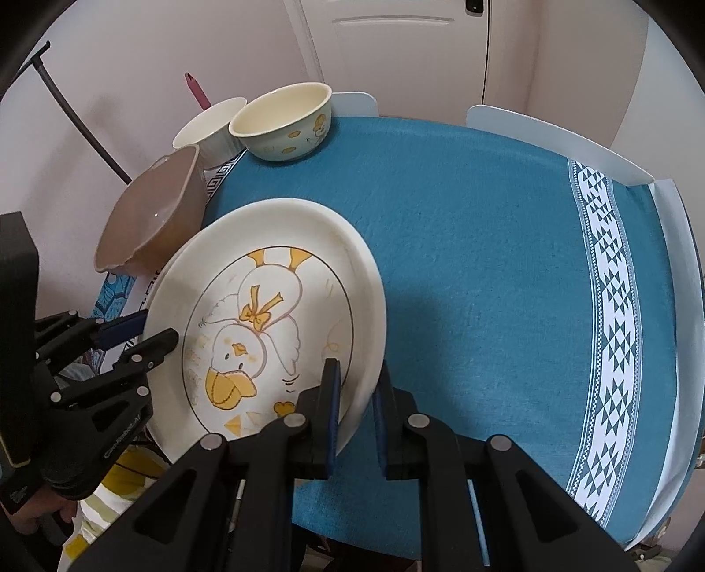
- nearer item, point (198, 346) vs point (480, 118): point (198, 346)
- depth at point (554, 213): 21 cm
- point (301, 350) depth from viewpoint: 15 cm
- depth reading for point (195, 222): 24 cm
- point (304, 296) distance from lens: 15 cm
